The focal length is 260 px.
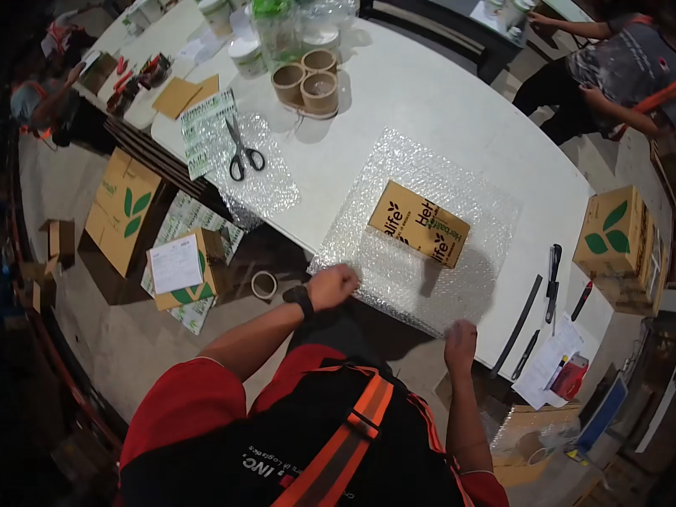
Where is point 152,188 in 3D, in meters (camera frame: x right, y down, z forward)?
(-0.712, -0.246, 0.779)

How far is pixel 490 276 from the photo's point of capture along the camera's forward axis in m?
0.583

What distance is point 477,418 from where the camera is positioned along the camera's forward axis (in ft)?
1.242

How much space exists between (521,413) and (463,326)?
0.519 m

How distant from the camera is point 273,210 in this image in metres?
0.604

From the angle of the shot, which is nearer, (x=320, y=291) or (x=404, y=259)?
(x=320, y=291)

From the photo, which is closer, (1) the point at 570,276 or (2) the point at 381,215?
(2) the point at 381,215

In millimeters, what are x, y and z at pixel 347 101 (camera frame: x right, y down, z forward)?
(18, -412, 618)

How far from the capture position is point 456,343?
488mm

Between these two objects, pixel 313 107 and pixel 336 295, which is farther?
pixel 313 107

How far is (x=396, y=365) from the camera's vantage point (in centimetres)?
126.5

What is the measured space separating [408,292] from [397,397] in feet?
0.935

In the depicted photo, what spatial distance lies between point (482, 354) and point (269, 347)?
0.537m

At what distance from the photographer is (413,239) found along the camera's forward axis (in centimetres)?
48.7

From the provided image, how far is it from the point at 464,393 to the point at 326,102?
736 mm

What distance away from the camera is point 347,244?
23.36 inches

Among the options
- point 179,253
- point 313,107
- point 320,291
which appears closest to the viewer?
point 320,291

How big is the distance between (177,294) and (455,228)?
0.810 metres

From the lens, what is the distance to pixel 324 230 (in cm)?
59.6

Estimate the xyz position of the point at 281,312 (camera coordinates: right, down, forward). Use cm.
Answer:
(-9.8, 10.0, 43.1)

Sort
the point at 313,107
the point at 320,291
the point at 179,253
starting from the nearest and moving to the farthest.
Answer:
the point at 320,291 < the point at 313,107 < the point at 179,253

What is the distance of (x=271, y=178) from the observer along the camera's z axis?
2.003ft

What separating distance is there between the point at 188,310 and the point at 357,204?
0.730 meters
